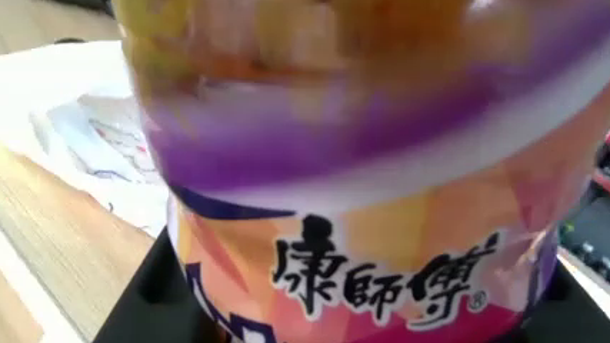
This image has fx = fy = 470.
Query: If I'm looking through this camera, how far away is point [52, 262] (centimetres)? Leave out the unit.
Result: 31.9
Query: How far off is point [449, 305] from whoever took this picture (centimetres)? Leave out the unit.
Result: 6.7
Query: Is point [572, 339] or is point [87, 105] the farther one from the camera?
Result: point [87, 105]
